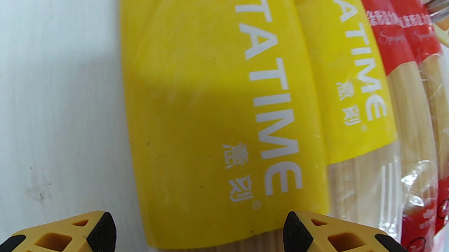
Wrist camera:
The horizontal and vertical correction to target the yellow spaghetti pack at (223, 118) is 15 mm to the right and 31 mm up.
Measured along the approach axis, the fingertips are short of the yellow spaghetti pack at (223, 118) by 21 mm.
